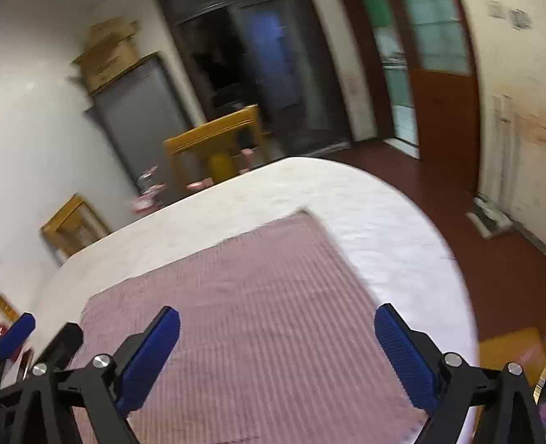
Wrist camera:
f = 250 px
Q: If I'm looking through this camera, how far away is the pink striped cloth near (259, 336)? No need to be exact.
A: 1 ft
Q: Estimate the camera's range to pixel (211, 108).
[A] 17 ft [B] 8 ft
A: [B] 8 ft
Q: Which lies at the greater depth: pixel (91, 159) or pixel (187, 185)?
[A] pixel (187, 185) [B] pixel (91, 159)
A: [B] pixel (91, 159)
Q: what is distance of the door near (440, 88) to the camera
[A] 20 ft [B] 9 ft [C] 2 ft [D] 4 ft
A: [D] 4 ft
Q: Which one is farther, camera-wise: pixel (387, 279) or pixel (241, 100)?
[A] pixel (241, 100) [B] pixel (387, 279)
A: [A] pixel (241, 100)
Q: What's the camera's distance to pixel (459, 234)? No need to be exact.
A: 4 ft
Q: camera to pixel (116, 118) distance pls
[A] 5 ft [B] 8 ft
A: [A] 5 ft
